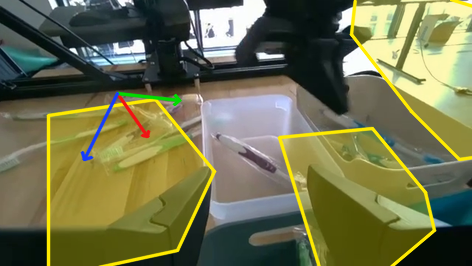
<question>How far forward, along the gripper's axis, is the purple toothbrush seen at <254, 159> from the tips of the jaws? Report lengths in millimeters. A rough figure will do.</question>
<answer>About 172 mm, forward only.</answer>
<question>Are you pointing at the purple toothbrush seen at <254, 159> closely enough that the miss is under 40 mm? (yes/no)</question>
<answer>no</answer>
